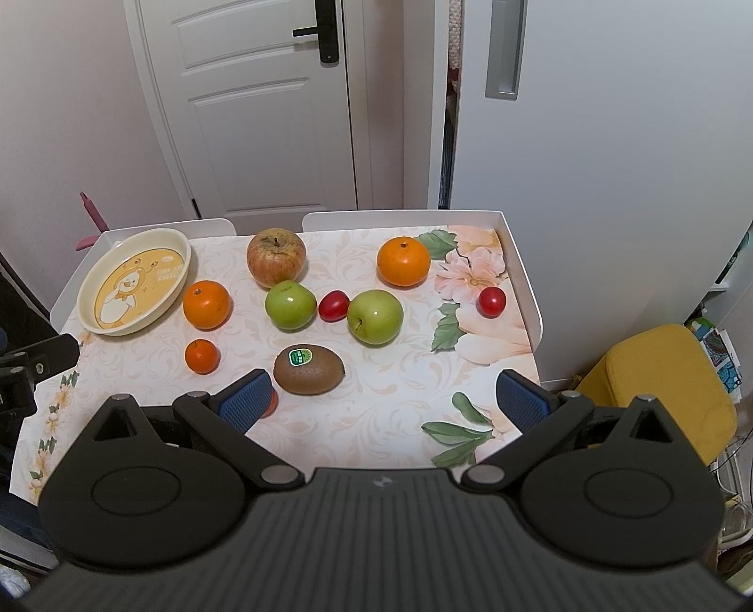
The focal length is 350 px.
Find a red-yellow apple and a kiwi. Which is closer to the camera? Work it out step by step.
Red-yellow apple: pixel (276, 255), depth ≈ 37.6 cm
Kiwi: pixel (304, 368), depth ≈ 30.5 cm
Comparison: 30.5 < 37.6
Closer: kiwi
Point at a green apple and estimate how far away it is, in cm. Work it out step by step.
Location: (375, 313)
Edge pixels: (347, 317), (403, 317)
Size in the image = 403 - 347 = 56 px
Real size ≈ 5.5 cm
Distance from the camera = focal length * real size / size in the image = 350 * 5.5 / 56 = 34.4 cm
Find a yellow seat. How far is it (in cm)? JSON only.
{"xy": [662, 362], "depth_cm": 65.7}
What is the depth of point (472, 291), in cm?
40.8
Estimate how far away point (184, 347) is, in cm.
35.9
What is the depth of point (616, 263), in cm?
63.7
